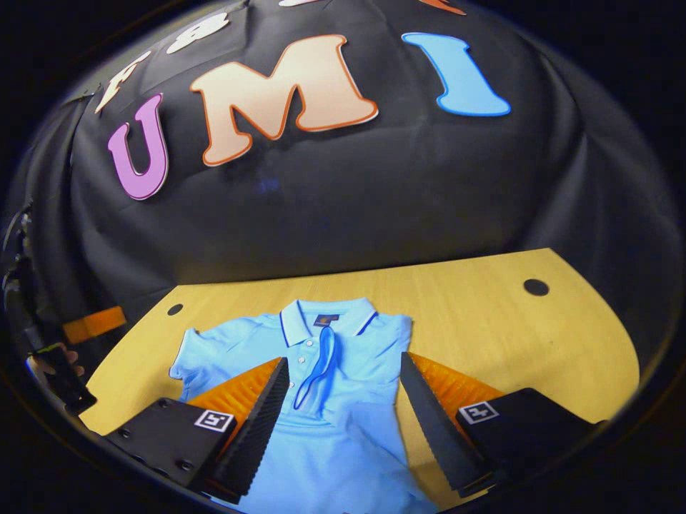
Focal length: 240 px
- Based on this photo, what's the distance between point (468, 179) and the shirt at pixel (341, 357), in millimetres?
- A straight line from point (468, 179) to the shirt at pixel (341, 357) would be 415 millimetres long.
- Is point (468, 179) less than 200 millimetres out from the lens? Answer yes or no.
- No
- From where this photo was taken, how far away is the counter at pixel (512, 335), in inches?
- The z-distance from the camera to the counter at pixel (512, 335) is 9.5 inches.
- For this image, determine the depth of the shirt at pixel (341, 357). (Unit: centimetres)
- Measured from the camera, the shirt at pixel (341, 357) is 28.5 centimetres away.
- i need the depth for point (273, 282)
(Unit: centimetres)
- In this image, the depth of point (273, 282) is roughly 52.2 centimetres.
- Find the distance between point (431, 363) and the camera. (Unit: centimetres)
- Seen from the camera, point (431, 363) lies at a depth of 11.8 centimetres.
